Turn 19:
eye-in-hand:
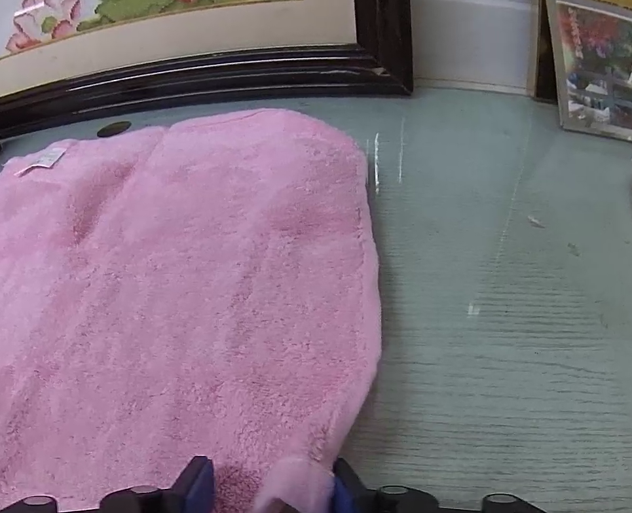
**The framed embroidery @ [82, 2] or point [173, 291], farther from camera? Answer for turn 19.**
The framed embroidery @ [82, 2]

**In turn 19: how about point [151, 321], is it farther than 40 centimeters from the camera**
No

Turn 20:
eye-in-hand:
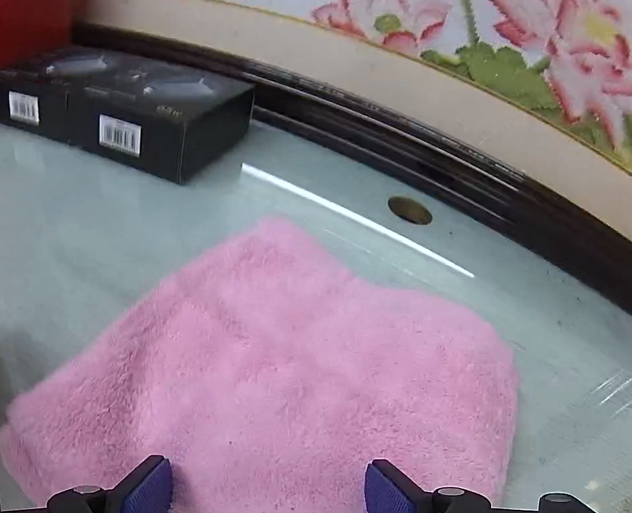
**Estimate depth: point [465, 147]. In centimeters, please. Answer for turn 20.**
38.7 centimeters

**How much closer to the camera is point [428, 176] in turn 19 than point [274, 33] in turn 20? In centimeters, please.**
7.2 centimeters

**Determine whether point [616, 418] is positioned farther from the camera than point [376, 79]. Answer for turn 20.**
No

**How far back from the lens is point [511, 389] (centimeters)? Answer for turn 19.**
19.9 centimeters

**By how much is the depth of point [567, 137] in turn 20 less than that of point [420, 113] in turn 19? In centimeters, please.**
7.5 centimeters

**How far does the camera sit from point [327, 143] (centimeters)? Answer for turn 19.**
33.8 centimeters

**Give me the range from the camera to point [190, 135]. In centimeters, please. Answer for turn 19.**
39.1 centimeters

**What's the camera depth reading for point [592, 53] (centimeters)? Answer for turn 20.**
32.3 centimeters

